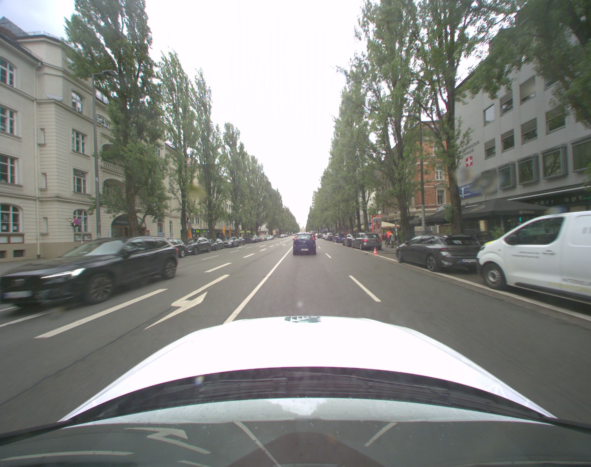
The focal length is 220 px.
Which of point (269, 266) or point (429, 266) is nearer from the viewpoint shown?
point (429, 266)

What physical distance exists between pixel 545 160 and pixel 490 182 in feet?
16.5

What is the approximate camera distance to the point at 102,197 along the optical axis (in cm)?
2043

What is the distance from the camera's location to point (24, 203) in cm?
1875

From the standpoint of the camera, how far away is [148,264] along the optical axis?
7.13m

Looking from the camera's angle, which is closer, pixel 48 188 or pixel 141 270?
pixel 141 270

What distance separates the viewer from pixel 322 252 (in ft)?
59.1

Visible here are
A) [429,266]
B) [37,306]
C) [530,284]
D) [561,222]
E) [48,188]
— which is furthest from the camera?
[48,188]

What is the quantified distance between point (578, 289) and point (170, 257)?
35.4 feet

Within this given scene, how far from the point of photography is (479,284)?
6270mm

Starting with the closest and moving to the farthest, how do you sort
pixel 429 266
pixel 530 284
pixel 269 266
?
pixel 530 284 < pixel 429 266 < pixel 269 266

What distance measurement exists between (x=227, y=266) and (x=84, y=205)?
72.0 ft

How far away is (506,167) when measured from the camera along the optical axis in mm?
18286

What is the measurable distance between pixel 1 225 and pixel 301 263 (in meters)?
24.5

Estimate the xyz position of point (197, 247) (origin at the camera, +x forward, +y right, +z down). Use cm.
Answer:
(2118, -981, 140)

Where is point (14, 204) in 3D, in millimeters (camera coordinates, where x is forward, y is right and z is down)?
(18127, -23410, -2254)

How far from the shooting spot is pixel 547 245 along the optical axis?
14.6 feet

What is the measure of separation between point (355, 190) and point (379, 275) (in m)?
31.0

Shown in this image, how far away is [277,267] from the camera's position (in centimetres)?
1016

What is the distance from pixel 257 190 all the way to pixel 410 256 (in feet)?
206

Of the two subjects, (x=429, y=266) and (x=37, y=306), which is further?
(x=429, y=266)

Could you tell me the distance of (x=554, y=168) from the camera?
1549 centimetres

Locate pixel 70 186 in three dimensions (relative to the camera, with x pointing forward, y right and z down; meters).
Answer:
(21.17, -21.96, -4.28)
